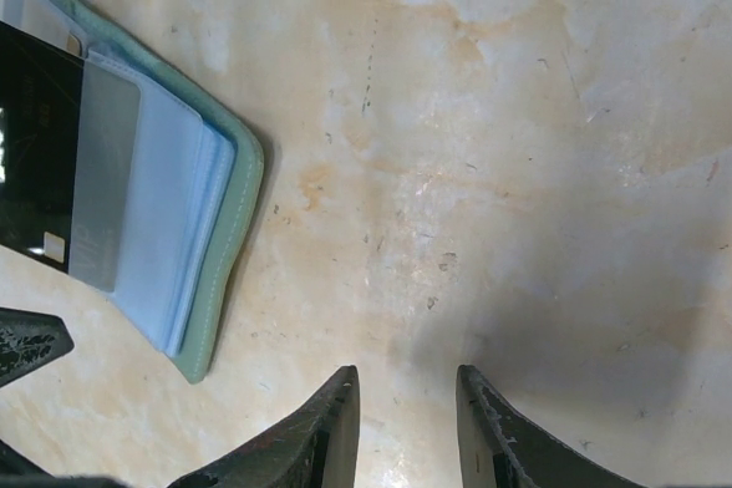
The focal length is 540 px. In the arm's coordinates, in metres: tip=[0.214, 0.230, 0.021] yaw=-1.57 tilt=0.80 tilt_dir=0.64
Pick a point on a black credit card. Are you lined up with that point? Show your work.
Black credit card: at (32, 71)
Spot straight below the gripper: (427, 365)
Error right in the image ≈ -0.135 m
Error up in the image ≈ 0.086 m
Image right, in the arm's axes = (cos(yaw), sin(yaw)) = (cos(-1.57), sin(-1.57)) = (0.001, -1.000)
Image up, in the arm's axes = (-sin(yaw), cos(yaw)) = (1.000, 0.001)
Move = error right * image right + error up * image up = -0.135 * (0.001, -1.000) + 0.086 * (1.000, 0.001) = (0.086, 0.135) m
New position = tip + move = (0.214, 0.230) + (0.086, 0.135) = (0.300, 0.365) m
Distance to move = sqrt(0.086^2 + 0.135^2) = 0.160 m
Lined up (within 0.02 m)? 0.160 >= 0.02, so no
